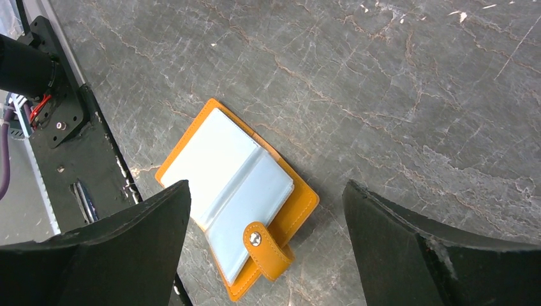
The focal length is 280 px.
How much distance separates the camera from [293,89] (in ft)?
0.823

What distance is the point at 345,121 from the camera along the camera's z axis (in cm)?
23.1

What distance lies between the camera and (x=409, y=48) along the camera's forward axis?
0.220 m

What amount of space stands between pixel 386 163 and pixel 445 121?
2.06 inches

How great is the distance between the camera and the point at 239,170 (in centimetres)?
24.7

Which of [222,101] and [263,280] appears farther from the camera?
[222,101]

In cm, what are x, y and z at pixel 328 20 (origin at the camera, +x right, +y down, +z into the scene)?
(5.3, -12.1, 24.8)

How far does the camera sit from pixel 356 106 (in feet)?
0.752

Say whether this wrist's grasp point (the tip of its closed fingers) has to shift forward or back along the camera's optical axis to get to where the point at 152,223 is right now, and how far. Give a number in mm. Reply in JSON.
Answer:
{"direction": "back", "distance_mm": 49}

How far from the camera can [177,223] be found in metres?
0.125

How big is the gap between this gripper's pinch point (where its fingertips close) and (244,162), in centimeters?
10.0

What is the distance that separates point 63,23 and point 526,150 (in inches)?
21.25

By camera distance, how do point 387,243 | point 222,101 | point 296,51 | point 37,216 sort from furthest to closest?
1. point 37,216
2. point 222,101
3. point 296,51
4. point 387,243

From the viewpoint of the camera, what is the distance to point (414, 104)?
21.4 centimetres

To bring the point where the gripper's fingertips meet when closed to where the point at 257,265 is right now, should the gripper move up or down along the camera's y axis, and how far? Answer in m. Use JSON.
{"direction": "down", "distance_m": 0.059}

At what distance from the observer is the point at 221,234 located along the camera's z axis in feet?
0.746

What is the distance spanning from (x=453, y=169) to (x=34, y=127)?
0.482 meters

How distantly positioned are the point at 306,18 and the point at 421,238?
0.771 feet

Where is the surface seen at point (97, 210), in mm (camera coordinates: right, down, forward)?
(-198, 65, 316)

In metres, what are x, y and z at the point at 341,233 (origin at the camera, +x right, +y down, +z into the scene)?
(0.058, 0.064, 0.220)

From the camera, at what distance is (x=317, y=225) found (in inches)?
8.97

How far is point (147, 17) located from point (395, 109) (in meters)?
0.299

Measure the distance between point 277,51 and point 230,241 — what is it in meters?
0.177

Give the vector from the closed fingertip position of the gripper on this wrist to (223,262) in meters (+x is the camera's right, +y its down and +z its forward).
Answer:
(-0.034, 0.068, 0.065)

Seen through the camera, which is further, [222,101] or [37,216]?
[37,216]

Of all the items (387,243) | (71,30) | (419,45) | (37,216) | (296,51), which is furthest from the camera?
(71,30)

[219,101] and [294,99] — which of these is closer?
[294,99]
